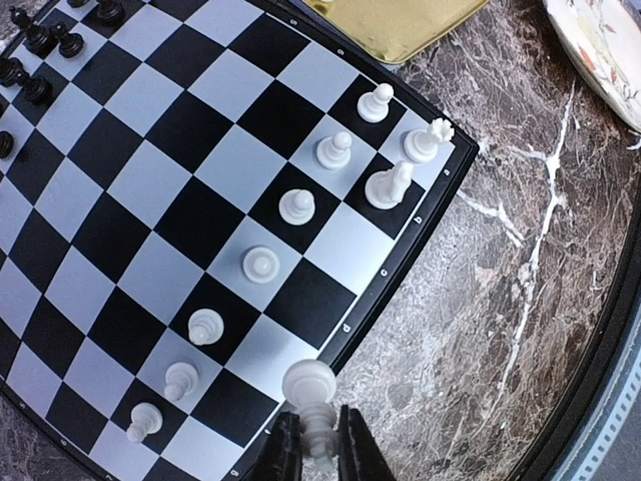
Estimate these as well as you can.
the board at (151,169) ↔ the spot at pixel (203,464) distance (cm) ... 14.7
foreground pick, the board at (151,169) vs the spot at pixel (509,443) ... board at (151,169)
the spot at pixel (579,42) depth (cm) ... 20.7
camera-to-spot at pixel (263,117) distance (cm) ... 15.6
the spot at pixel (379,260) depth (cm) ... 16.0
depth reading for the spot at pixel (466,157) (cm) ... 17.1
